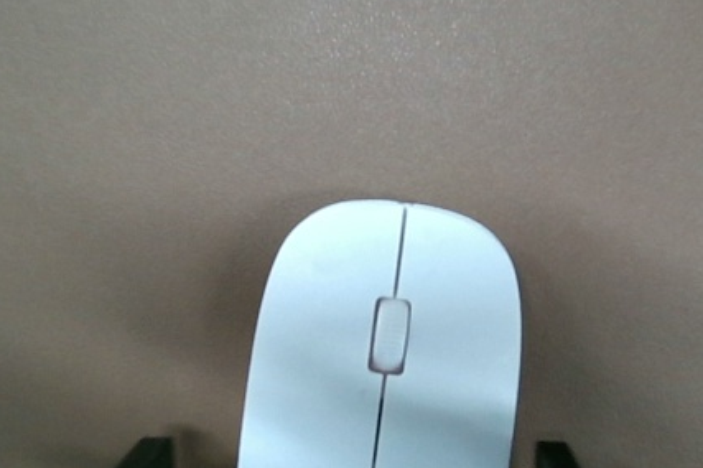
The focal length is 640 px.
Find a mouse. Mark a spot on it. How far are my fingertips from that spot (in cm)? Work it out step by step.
Where the fingertips would meet: pixel (355, 457), depth: about 16.4 cm
Mouse: pixel (381, 397), depth: about 13.4 cm
Forward = object depth - fingertip depth = 13.4 - 16.4 = -3.0 cm
Right of the fingertips: about 0.7 cm
Down from the fingertips: about -2.4 cm
Distance = sqrt(forward^2 + right^2 + down^2) = sqrt((-3.0)^2 + 0.7^2 + (-2.4)^2) = 3.9 cm
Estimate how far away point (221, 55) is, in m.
0.149
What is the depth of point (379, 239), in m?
0.135
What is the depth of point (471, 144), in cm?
15.1
